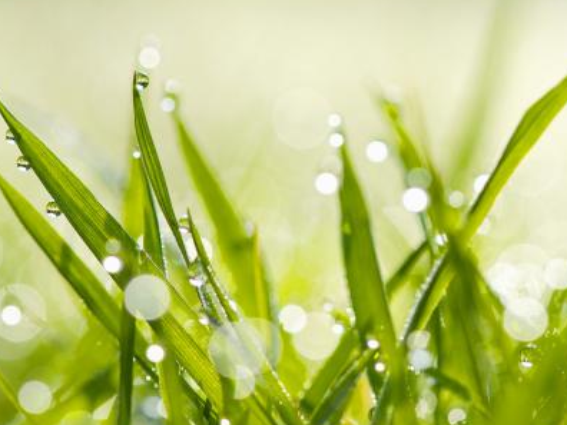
the blade of grass at pixel column 226, row 229 z-depth (metres): 0.19
straight-line distance the blade of grass at pixel column 226, row 229 to the curved grass blade at pixel column 510, row 166 (metres): 0.04
